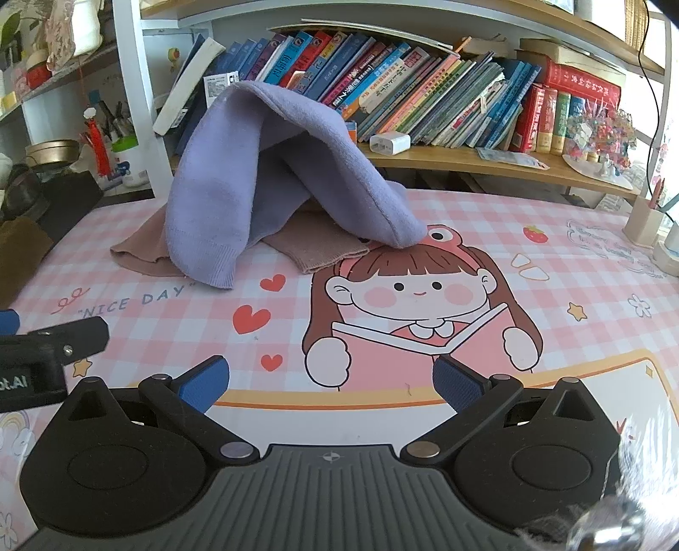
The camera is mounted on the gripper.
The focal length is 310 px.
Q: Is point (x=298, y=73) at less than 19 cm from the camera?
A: no
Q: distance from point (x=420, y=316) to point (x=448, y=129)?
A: about 367 mm
